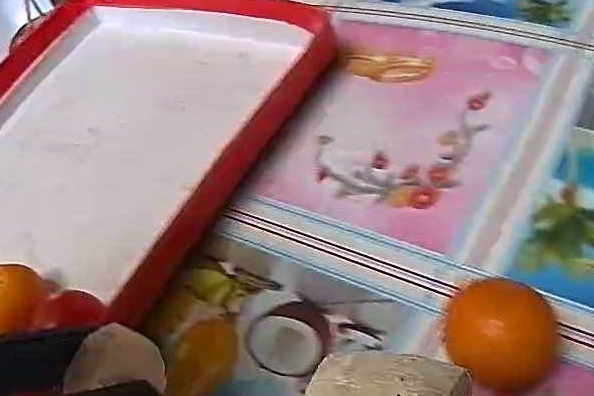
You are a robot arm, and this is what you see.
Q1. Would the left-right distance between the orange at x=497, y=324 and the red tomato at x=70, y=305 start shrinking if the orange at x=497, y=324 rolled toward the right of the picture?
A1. no

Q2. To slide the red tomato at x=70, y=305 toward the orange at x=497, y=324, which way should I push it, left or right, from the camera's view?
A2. right

